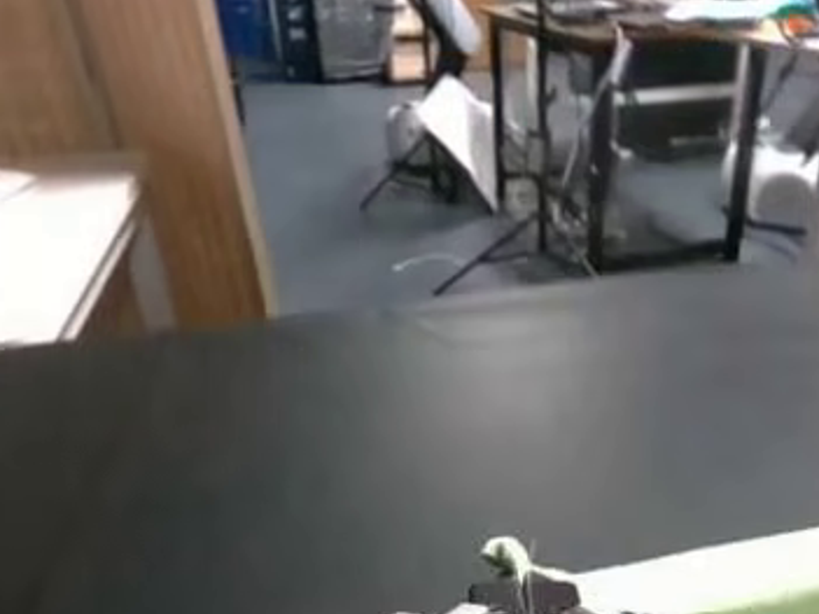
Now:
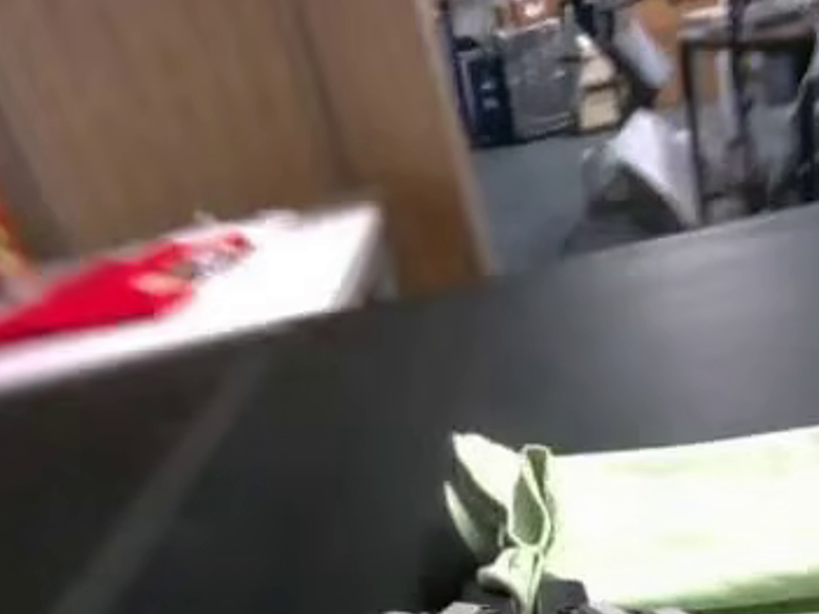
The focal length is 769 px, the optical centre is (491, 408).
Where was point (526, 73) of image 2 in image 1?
[336, 9]
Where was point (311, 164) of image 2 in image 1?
[64, 108]
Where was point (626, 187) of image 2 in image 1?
[429, 154]
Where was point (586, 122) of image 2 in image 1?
[395, 72]
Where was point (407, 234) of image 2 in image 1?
[173, 209]
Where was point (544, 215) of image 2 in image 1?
[344, 170]
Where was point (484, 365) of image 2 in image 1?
[216, 454]
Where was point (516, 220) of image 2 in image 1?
[314, 171]
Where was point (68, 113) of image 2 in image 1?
out of view
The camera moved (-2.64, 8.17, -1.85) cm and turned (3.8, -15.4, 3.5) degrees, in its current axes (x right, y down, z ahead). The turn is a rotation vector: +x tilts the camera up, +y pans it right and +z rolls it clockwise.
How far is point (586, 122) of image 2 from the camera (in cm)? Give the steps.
Same point in image 1: (395, 72)
Lens distortion: small
With the camera's turn undone = (395, 72) rotated by (-3.8, 15.4, -3.5) degrees = (584, 131)
Shift in y = 131 - 122 = 9 px, too small to triangulate
Depth by eye ≈ 568.0 cm
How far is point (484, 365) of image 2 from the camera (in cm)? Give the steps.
Same point in image 1: (216, 454)
Lens distortion: small
With the camera's turn undone = (216, 454) rotated by (-3.8, 15.4, -3.5) degrees = (437, 512)
Shift in y = 512 - 365 = 147 px
Pixels from centre = 512 - 408 = 104 px
Depth = (focal length * move down - pixels from centre * move ahead) / shift = (769 * 8.17 - 104 * (-1.85)) / 147 = (6282.73 - (-192.4)) / 147 = 6475.13 / 147 = 44.0 cm
